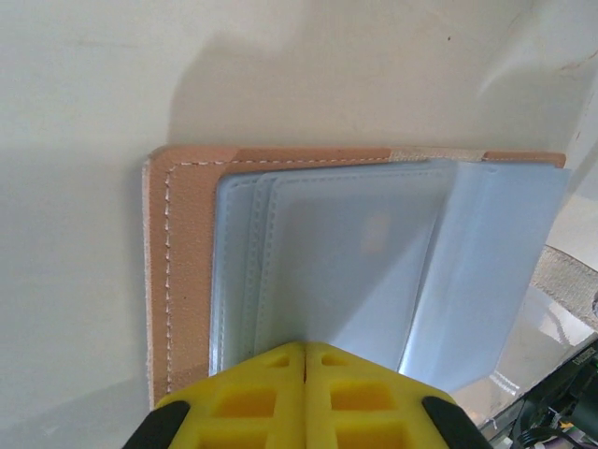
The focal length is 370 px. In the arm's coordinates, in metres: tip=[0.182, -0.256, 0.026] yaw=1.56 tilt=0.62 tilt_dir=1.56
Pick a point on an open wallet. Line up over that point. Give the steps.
Open wallet: pixel (187, 281)
Where the gripper would land: (284, 338)
Offset right in the picture ≈ -0.024 m
Offset up in the picture ≈ 0.032 m
Picture right, in the arm's axes = (cos(yaw), sin(yaw)) = (cos(1.56), sin(1.56)) = (0.011, 1.000)
Picture up, in the arm's axes = (-sin(yaw), cos(yaw)) = (-1.000, 0.011)
Move = offset right * picture right + offset up * picture up = -0.024 * (0.011, 1.000) + 0.032 * (-1.000, 0.011) = (-0.032, -0.024) m
Goal = tip + move = (0.182, -0.256) + (-0.032, -0.024) = (0.150, -0.280) m
Length of the move = sqrt((-0.032)^2 + (-0.024)^2) = 0.040 m
Lined up before moving (within 0.02 m)? 0.040 >= 0.02, so no
